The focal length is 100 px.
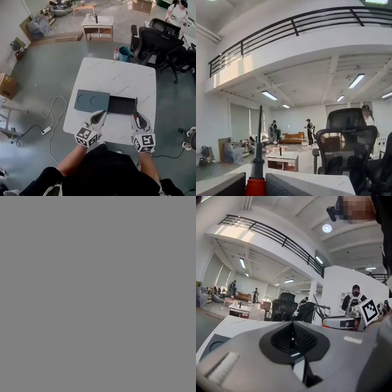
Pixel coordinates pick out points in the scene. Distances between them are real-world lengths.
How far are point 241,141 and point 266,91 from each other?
271.1cm

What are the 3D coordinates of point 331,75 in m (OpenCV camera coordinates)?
(1.177, -0.724, 3.343)

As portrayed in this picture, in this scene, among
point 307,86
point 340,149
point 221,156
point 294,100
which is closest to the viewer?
point 340,149

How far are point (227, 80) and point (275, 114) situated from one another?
491.4 centimetres

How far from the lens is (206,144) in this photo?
2.15 m

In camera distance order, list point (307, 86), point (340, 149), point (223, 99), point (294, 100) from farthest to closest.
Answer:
point (294, 100)
point (307, 86)
point (223, 99)
point (340, 149)

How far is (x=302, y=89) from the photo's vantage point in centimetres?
463.3

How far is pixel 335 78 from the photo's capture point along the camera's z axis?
3951 mm

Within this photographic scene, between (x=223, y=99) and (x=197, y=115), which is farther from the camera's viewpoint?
(x=223, y=99)

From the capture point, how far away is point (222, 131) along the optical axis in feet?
9.69

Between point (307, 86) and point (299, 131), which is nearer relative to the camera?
point (307, 86)

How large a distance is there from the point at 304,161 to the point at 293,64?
10.783 ft

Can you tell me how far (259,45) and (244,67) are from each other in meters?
0.80

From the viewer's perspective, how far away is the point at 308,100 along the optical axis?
6577 mm

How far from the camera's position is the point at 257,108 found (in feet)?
18.80

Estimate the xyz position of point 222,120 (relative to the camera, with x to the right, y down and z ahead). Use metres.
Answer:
(-2.720, 0.787, 3.090)

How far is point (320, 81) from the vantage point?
407.3cm

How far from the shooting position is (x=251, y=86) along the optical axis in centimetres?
359.3

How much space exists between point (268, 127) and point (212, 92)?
4.29 metres

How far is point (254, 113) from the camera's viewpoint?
5445 mm

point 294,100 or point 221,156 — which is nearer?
point 221,156

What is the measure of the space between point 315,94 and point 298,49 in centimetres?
363.6

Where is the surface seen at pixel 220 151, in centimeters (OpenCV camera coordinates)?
(-262.8, 193.4, 259.2)
